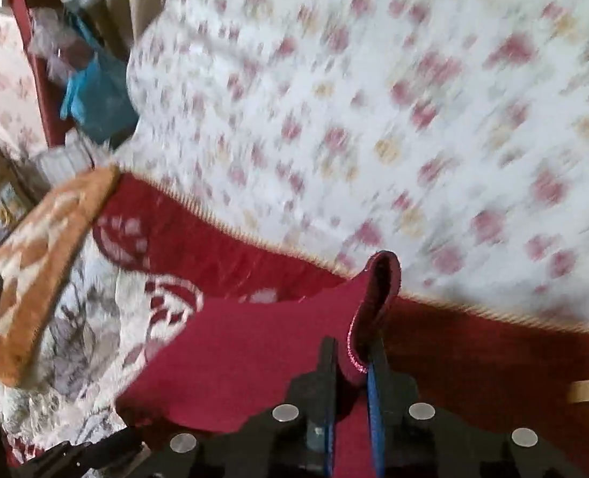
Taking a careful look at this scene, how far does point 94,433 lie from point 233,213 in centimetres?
31.7

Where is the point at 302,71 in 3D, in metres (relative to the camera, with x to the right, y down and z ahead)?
(0.003, -0.185, 0.333)

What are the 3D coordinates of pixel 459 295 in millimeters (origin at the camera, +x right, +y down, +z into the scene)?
(143, 49, 259)

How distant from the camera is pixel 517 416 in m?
0.152

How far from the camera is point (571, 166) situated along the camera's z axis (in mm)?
170

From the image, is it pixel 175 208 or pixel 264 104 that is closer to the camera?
pixel 264 104

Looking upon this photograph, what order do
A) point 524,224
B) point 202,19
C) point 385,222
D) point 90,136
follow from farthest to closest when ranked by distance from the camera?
1. point 90,136
2. point 202,19
3. point 385,222
4. point 524,224

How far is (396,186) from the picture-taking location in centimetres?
27.2

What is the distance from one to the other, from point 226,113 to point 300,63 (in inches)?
4.97

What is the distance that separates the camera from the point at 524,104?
186 mm

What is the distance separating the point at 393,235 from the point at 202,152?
0.300 meters

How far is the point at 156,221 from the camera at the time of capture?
0.443 m

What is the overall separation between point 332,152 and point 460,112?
0.128m

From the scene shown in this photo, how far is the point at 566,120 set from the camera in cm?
16.6

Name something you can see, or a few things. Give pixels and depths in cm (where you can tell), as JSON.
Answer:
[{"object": "red garment", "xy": [374, 291]}, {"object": "blue bag", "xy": [95, 92], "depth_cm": 69.5}, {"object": "white floral bedsheet", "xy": [449, 71], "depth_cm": 22.1}]

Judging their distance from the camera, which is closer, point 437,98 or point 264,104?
point 437,98

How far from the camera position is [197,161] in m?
0.462

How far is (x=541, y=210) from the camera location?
0.192 meters
